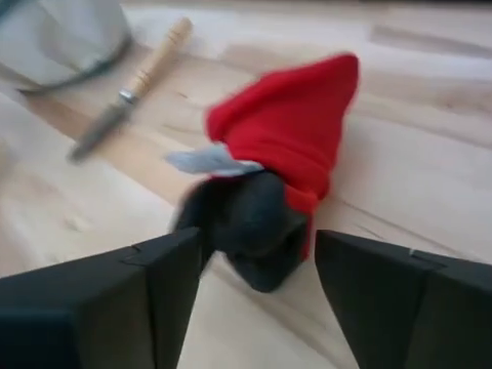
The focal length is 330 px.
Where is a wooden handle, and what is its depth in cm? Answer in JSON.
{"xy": [158, 59], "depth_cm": 30.9}
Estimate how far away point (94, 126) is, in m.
0.309
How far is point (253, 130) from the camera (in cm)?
15.4
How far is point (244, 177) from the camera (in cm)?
14.1
